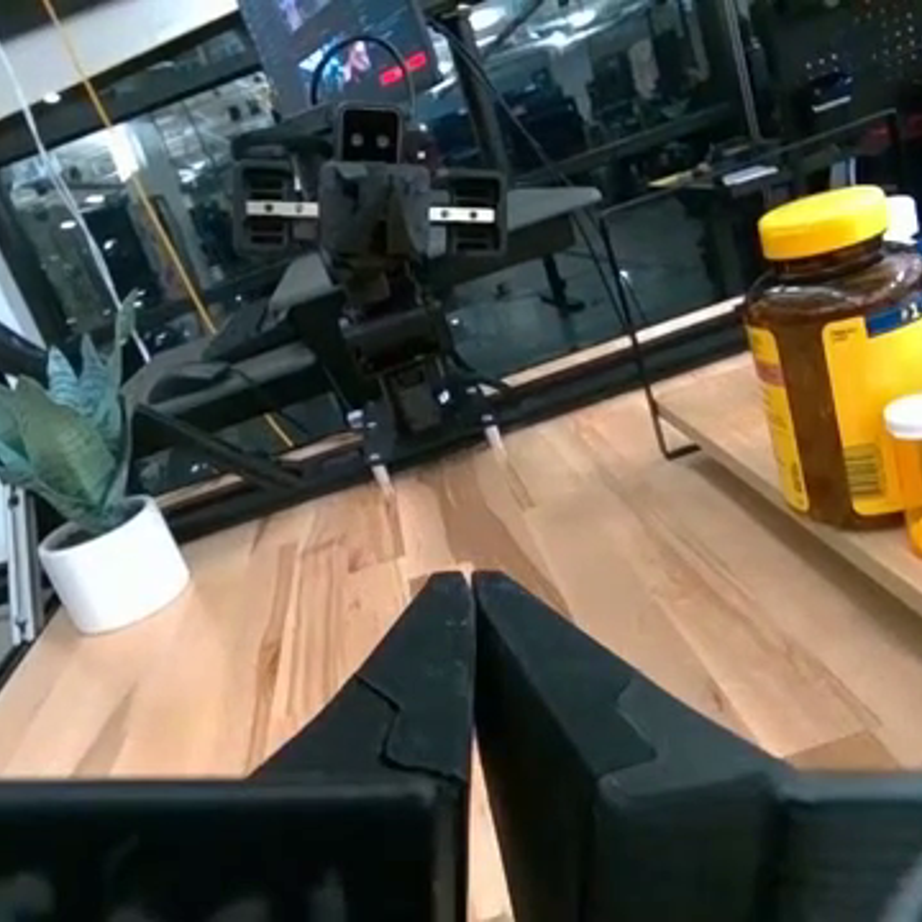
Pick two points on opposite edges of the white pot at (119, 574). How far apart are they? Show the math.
Actual size: about 9.2 cm
Edges: (59, 593), (169, 538)
Size in the image = sqrt((169 - 59)^2 + (593 - 538)^2) = 123 px
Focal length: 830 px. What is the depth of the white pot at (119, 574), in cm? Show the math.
Distance from the camera = focal length * actual size / size in the image = 830 * 9.2 / 123 = 62.1 cm
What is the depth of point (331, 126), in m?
0.599
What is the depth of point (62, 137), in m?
3.514
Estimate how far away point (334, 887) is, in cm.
3.6
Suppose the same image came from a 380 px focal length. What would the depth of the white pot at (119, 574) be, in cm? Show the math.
Distance from the camera = focal length * actual size / size in the image = 380 * 9.2 / 123 = 28.4 cm
